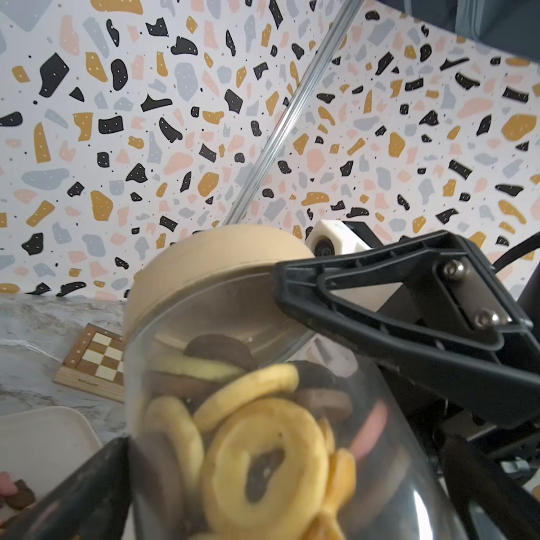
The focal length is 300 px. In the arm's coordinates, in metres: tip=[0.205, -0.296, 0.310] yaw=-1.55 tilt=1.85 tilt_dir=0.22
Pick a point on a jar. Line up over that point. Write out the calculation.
Jar: pixel (226, 396)
Spot straight below the gripper: (291, 452)
Offset right in the image ≈ -0.028 m
Offset up in the image ≈ -0.015 m (as if seen from straight overhead; perspective puts the point's pixel above the landing spot)
Image right, in the arm's axes = (cos(yaw), sin(yaw)) = (cos(-1.55), sin(-1.55)) = (0.021, -1.000)
Image up, in the arm's axes = (-sin(yaw), cos(yaw)) = (1.000, 0.021)
Move = offset right · image right + offset up · image up = -0.028 · (0.021, -1.000) + (-0.015) · (1.000, 0.021) = (-0.016, 0.028) m
New position = tip + move = (0.205, -0.296) + (-0.016, 0.028) = (0.189, -0.268) m
Length of the move = √((-0.016)² + 0.028²) = 0.032 m
Lined up before the move (within 0.02 m)? 0.032 ≥ 0.02, so no
